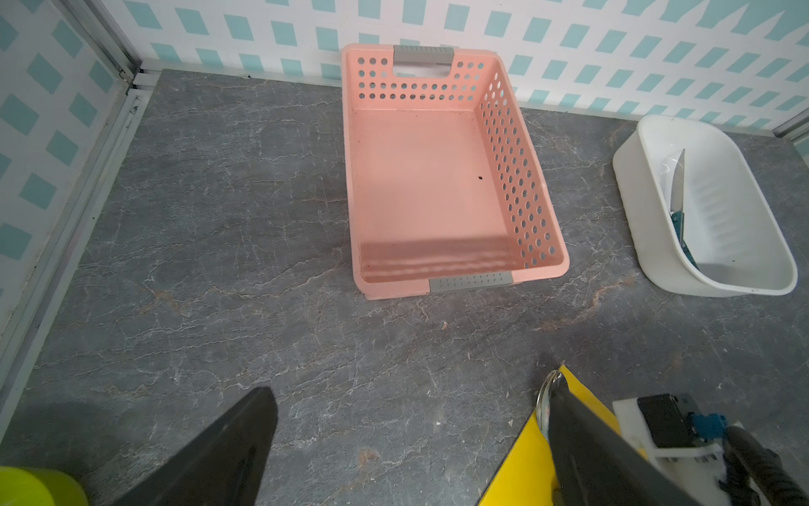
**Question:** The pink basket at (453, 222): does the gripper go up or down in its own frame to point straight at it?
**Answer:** Down

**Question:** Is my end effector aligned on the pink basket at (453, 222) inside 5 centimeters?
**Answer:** No

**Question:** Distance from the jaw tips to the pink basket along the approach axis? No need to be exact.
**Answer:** 28 centimeters

